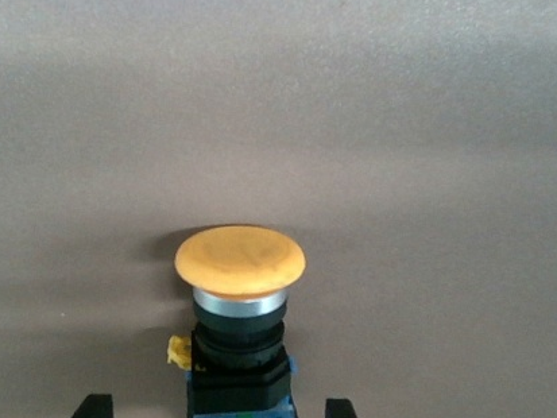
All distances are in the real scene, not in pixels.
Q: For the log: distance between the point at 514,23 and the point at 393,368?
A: about 4.9 inches
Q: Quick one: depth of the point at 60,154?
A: about 6.2 inches
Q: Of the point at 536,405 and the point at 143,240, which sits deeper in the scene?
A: the point at 536,405
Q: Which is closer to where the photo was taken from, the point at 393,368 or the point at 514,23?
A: the point at 514,23
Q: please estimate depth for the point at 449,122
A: about 6.8 inches
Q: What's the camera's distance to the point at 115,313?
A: about 6.9 inches
